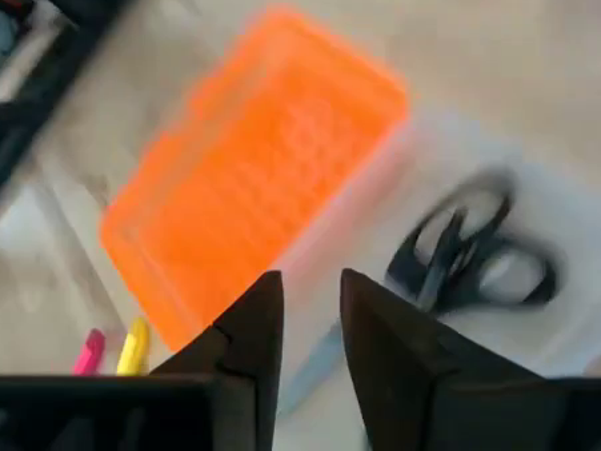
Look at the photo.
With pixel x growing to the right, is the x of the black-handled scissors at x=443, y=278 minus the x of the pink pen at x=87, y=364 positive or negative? positive
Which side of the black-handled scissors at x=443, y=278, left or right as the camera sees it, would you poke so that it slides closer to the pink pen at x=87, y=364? right
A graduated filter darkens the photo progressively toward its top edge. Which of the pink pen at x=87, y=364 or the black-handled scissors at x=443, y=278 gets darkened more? the black-handled scissors
